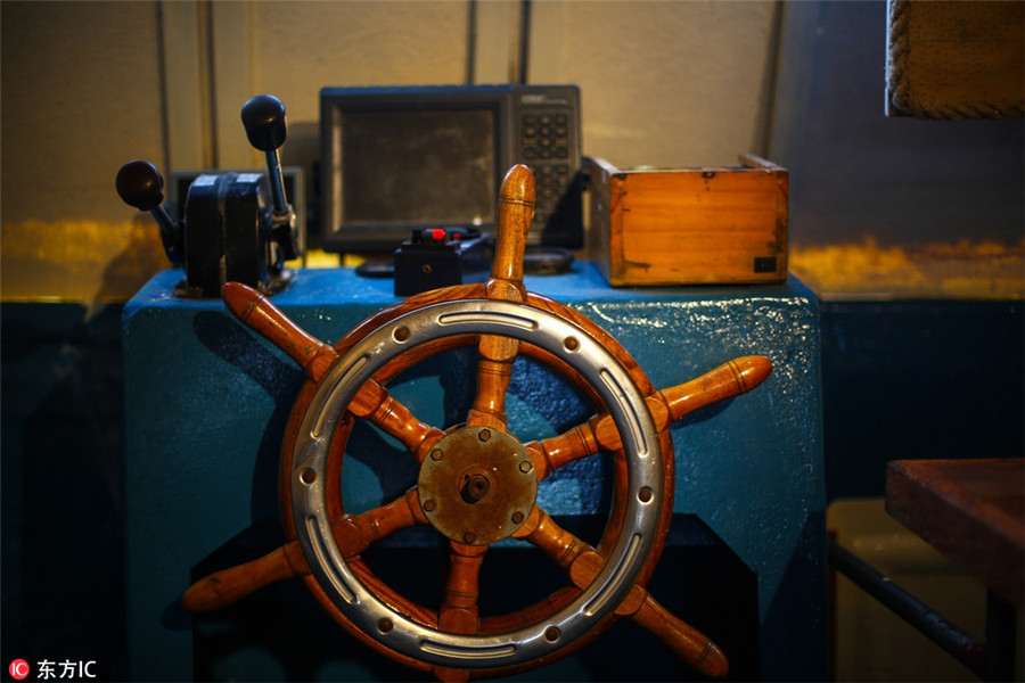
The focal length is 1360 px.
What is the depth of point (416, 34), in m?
2.181
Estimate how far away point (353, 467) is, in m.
1.714
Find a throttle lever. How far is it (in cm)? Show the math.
Pixel: (269, 143)
Edge pixels: (260, 95), (289, 260)
Apparent size = √((289 − 260)² + (260 − 95)²) = 168 px
Physical size ≈ 20.6 cm
Depth = focal length × physical size / apparent size = 1360 × 20.6 / 168 = 166.8 cm
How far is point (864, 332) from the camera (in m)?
2.222
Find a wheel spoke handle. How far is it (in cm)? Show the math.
Pixel: (503, 290)
Edge pixels: (485, 425), (522, 165)
Apparent size = √((522 − 485)² + (425 − 165)²) = 263 px
Physical size ≈ 29.2 cm
Depth = focal length × physical size / apparent size = 1360 × 29.2 / 263 = 151.0 cm
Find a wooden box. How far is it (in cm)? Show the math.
Pixel: (689, 223)
Edge pixels: (591, 221), (785, 223)
Apparent size = √((785 − 591)² + (223 − 221)²) = 194 px
Physical size ≈ 24.6 cm
Depth = focal length × physical size / apparent size = 1360 × 24.6 / 194 = 172.5 cm
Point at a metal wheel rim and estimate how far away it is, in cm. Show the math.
Pixel: (559, 347)
Edge pixels: (303, 552), (648, 416)
Apparent size = √((648 − 303)² + (552 − 416)²) = 371 px
Physical size ≈ 40.6 cm
Depth = focal length × physical size / apparent size = 1360 × 40.6 / 371 = 148.8 cm
